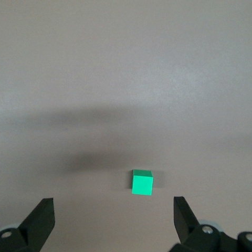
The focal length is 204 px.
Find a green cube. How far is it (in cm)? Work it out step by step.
Location: (143, 183)
Edge pixels: (141, 195), (143, 169)
Span in pixels = sqrt((143 - 141)**2 + (195 - 169)**2) = 26 px
True span ~ 4.6 cm
Distance = focal length * true span / span in pixels = 204 * 4.6 / 26 = 36.1 cm
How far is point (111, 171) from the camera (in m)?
0.40
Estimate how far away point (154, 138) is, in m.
0.38
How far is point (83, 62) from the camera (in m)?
0.37
